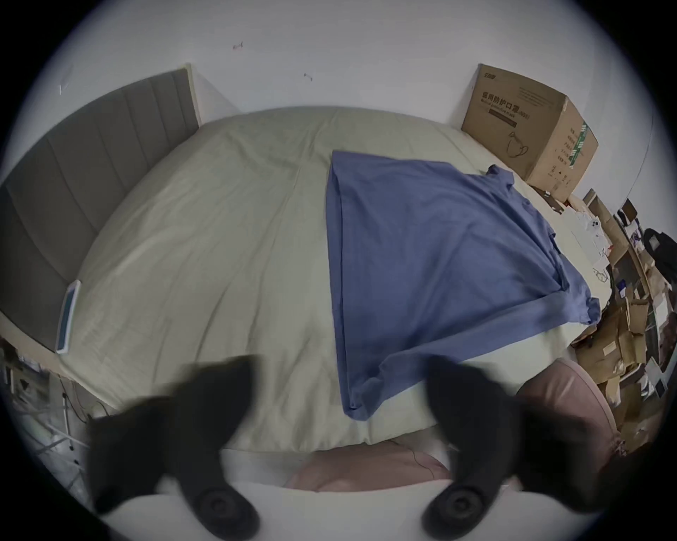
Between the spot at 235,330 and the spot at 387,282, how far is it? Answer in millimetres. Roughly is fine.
172mm
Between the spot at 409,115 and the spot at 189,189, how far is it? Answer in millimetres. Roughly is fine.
1104mm
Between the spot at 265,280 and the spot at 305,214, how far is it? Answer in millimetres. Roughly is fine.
119mm
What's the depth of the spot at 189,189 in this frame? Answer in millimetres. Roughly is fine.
322mm
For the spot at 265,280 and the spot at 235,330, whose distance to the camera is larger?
the spot at 265,280
